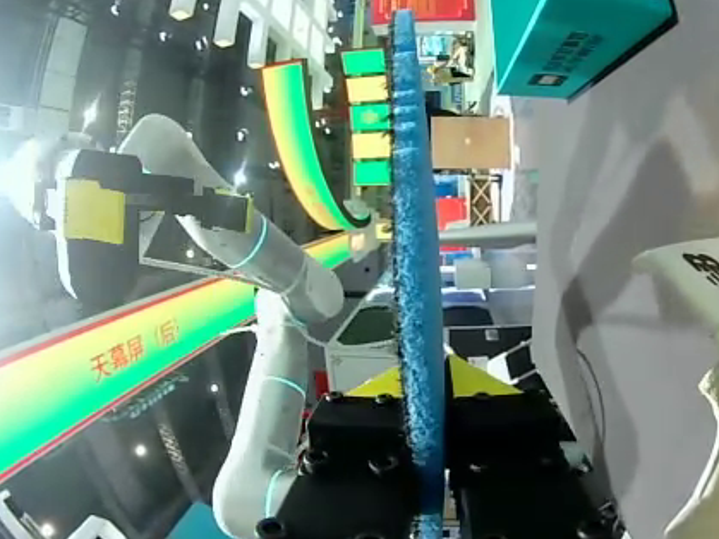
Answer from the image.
the spot at pixel [642, 507] distance to camera - 0.3 m
the spot at pixel [515, 340] distance to camera - 2.4 m
the spot at pixel [613, 491] distance to camera - 0.4 m
more distant: the spot at pixel [251, 127] or the spot at pixel [230, 21] - The spot at pixel [251, 127]
estimated 3D distance, the spot at pixel [642, 507] to the spot at pixel [251, 127] - 7.8 m
distance from camera to the spot at pixel [453, 35] - 6.0 m
the spot at pixel [328, 100] observed depth - 7.3 m
range the spot at pixel [230, 21] to the spot at pixel [515, 340] - 6.9 m
